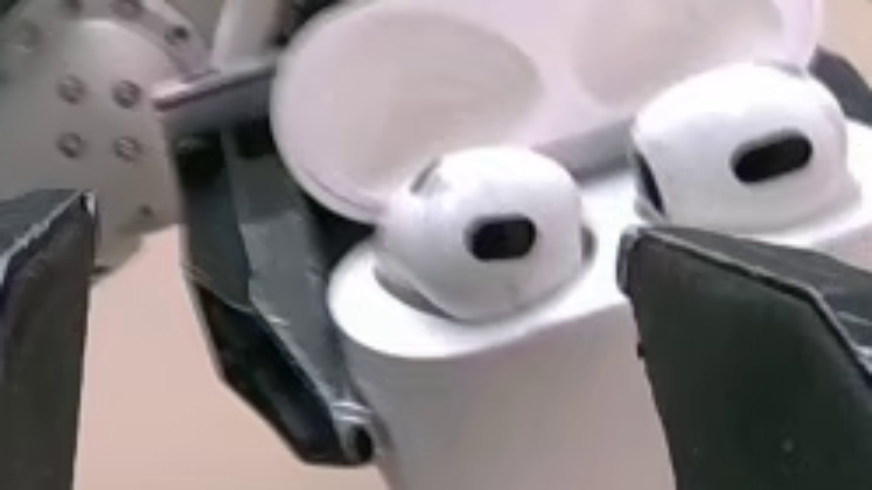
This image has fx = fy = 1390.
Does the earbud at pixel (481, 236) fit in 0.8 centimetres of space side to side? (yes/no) No.
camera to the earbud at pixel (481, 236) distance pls Approx. 12.7 centimetres.
